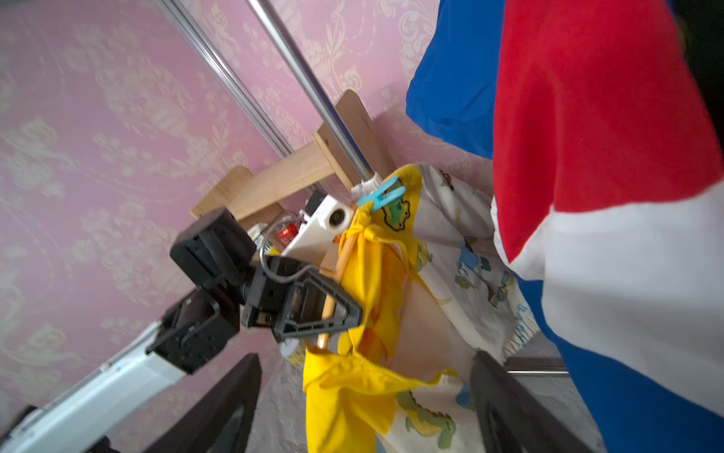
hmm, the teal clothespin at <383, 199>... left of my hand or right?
right
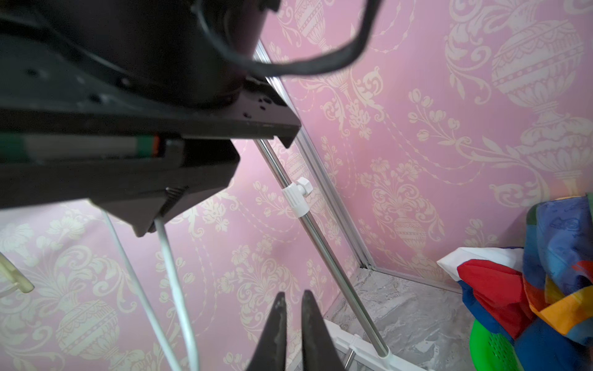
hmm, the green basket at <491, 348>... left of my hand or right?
right
